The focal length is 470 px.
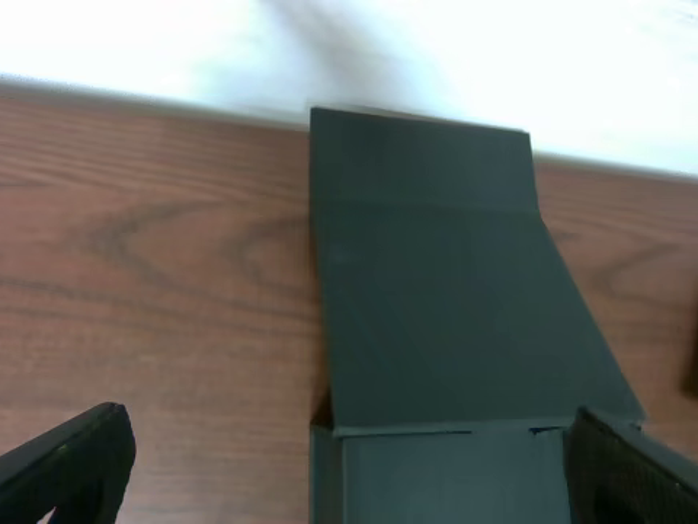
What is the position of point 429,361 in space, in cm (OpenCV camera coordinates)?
(4.9, 6.0, 28.5)

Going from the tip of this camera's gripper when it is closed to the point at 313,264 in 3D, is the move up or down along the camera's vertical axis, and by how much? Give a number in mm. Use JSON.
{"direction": "up", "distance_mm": 32}

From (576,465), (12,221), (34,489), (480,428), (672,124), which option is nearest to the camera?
(34,489)

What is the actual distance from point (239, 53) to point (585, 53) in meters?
0.24

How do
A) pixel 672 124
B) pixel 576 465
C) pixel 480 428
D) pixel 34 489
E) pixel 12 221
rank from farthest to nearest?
pixel 672 124
pixel 12 221
pixel 480 428
pixel 576 465
pixel 34 489

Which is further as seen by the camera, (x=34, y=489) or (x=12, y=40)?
(x=12, y=40)

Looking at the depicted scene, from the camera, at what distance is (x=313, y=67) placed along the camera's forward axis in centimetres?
34.3

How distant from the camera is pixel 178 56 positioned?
0.33 metres

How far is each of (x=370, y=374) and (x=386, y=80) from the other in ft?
0.72

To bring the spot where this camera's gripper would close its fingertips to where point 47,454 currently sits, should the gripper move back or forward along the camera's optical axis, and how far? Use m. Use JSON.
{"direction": "back", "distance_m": 0.025}

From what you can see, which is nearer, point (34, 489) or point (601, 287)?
point (34, 489)

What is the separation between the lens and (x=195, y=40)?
314mm

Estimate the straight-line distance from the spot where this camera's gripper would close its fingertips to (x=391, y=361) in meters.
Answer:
0.19

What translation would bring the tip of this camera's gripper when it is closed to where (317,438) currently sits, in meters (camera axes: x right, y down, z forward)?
(-0.019, 0.084, 0.220)

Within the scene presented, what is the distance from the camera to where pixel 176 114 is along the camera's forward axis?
35.3cm

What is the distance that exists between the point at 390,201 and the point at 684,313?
29.1 centimetres

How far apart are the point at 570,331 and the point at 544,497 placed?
0.13 meters

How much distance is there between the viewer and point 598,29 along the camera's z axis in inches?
11.97

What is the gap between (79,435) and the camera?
3.05 inches

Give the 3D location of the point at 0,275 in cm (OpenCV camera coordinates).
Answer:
(-22.3, 0.9, 29.8)

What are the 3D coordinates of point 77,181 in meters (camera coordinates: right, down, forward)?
(-0.188, -0.056, 0.324)

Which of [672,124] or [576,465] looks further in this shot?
[672,124]

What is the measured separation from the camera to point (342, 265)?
324mm

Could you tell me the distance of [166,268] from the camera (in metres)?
0.33

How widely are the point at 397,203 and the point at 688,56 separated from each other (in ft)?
0.74

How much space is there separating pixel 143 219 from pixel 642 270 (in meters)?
0.42

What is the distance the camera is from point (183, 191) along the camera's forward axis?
34.1 centimetres
